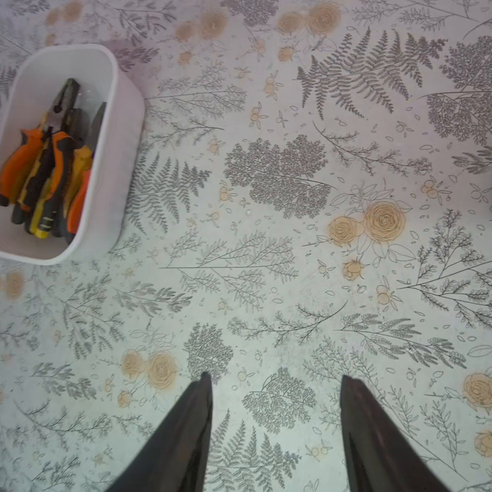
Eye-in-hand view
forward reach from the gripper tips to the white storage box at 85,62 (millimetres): 346
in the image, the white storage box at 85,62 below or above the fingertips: above
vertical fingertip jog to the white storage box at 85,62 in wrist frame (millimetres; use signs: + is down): -120
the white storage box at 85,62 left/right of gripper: left
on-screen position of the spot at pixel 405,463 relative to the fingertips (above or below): below
